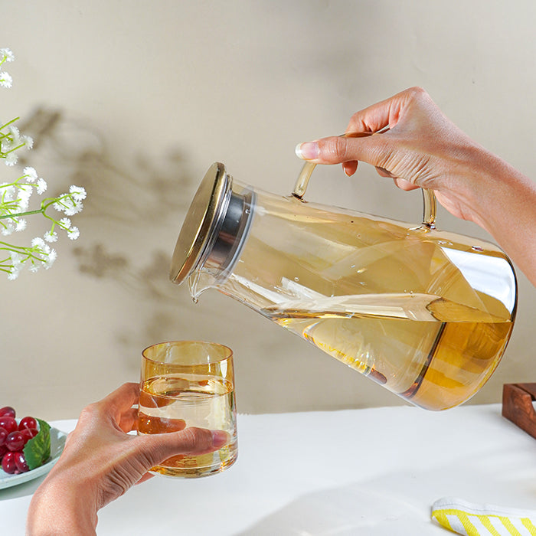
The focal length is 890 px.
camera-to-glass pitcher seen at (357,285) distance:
64.2cm
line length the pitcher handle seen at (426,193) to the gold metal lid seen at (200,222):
19.4cm
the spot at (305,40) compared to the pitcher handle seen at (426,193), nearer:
The pitcher handle seen at (426,193)
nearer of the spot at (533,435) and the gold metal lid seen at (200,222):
The gold metal lid seen at (200,222)
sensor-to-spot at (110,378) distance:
93.0cm
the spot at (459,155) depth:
67.9cm
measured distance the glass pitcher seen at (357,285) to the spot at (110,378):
38.1cm
